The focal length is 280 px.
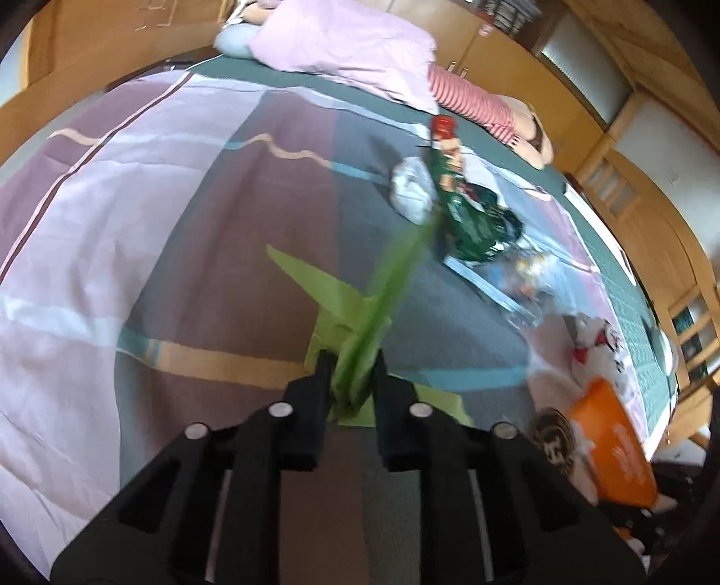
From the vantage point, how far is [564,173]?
47.60 inches

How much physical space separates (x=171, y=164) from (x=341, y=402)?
0.23 meters

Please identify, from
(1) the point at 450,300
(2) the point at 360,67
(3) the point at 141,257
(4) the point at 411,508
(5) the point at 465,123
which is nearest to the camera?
(4) the point at 411,508

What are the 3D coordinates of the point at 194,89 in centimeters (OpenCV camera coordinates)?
(-23.6, -30.6, 28.9)

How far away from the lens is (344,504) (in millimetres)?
100

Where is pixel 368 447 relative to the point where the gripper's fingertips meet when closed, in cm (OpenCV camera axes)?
(1.0, 4.4, -1.0)

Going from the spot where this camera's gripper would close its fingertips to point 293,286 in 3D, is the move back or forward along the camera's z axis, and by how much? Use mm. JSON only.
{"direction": "forward", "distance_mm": 29}

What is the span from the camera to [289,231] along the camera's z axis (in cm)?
18.2

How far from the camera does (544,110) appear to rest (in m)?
0.93

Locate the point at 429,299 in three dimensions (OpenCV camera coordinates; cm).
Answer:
(5.8, 0.7, 19.2)

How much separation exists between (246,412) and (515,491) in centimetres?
11.0

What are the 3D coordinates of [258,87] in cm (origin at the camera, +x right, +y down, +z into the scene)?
(-14.5, -32.5, 34.2)

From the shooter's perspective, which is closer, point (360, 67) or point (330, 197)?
point (330, 197)

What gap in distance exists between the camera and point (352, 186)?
0.787 ft

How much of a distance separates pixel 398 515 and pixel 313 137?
1.117 ft

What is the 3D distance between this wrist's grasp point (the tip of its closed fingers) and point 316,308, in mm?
39

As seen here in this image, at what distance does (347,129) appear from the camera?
322mm

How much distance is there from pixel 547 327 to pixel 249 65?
2.360 feet

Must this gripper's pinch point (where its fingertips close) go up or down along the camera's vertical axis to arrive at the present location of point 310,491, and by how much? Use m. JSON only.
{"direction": "down", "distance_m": 0.057}

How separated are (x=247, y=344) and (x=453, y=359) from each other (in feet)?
0.42

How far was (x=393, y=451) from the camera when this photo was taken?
0.07 m

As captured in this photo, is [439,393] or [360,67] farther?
[360,67]

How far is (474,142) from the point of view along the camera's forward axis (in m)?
0.56

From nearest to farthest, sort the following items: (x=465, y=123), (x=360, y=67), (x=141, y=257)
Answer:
1. (x=141, y=257)
2. (x=360, y=67)
3. (x=465, y=123)

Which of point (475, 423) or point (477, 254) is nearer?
point (475, 423)

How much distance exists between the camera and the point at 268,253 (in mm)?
165

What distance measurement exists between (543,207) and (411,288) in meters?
0.50
